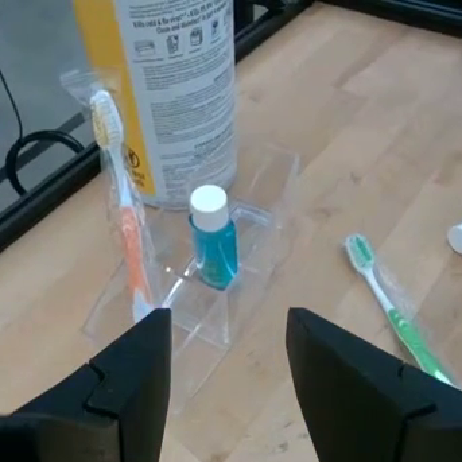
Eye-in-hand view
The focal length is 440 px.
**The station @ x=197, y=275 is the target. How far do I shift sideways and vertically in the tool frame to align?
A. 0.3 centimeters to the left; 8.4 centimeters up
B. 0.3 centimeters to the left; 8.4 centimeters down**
B.

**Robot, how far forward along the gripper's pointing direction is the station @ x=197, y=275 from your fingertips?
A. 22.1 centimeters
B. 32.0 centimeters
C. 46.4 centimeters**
A.

